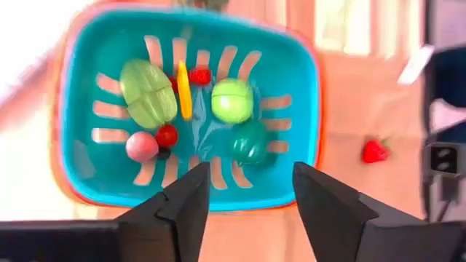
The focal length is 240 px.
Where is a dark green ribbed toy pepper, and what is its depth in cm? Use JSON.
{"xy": [251, 137], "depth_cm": 27.2}
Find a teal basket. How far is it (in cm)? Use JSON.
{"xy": [100, 170], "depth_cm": 21.1}
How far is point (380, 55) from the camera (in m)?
0.342
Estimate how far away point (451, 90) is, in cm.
36.2
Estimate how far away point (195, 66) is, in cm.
27.5
